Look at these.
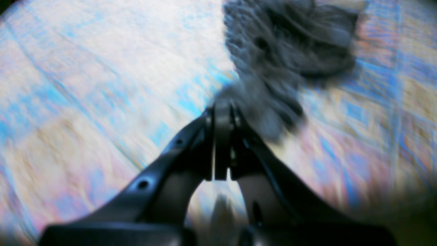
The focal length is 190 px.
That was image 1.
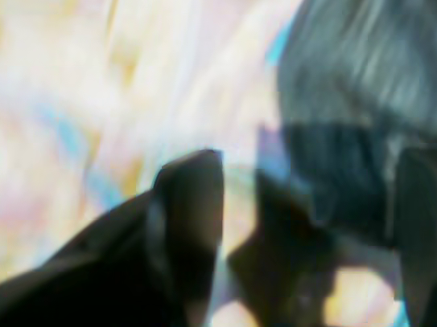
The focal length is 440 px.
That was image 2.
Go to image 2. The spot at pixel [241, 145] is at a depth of 0.118 meters.
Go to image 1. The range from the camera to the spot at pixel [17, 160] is 0.196 meters.
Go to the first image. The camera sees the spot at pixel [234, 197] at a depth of 0.189 meters.
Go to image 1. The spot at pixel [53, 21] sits 0.414 meters from the camera.
